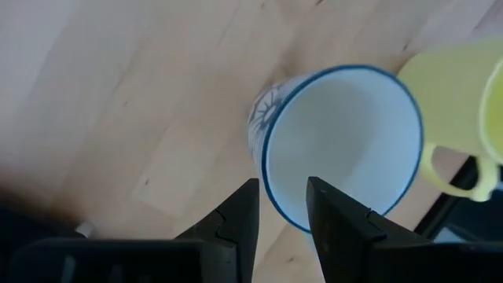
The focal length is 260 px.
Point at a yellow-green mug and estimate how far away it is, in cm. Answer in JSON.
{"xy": [451, 75], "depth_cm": 17.0}
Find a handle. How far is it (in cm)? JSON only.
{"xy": [479, 193], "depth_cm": 18.7}
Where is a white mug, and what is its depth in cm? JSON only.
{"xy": [304, 113], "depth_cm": 22.1}
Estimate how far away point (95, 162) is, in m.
0.20
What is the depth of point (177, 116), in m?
0.21
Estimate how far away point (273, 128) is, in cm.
11.4
